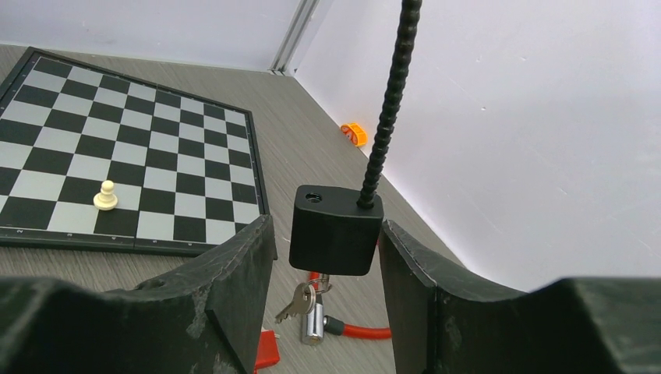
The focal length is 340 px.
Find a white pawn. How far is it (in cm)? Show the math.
Position in the image: (106, 199)
Endpoints: (100, 210), (114, 186)
Size in pixels = √((114 − 100)² + (210 − 186)²) = 28 px
True size ≈ 3.0 cm
Distance = focal length × true size / size in pixels = 340 × 3.0 / 28 = 36.4 cm
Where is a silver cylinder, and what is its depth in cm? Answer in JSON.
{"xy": [312, 340], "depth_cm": 37.5}
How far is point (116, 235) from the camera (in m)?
0.335
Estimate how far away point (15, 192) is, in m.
0.316
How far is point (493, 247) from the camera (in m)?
0.648
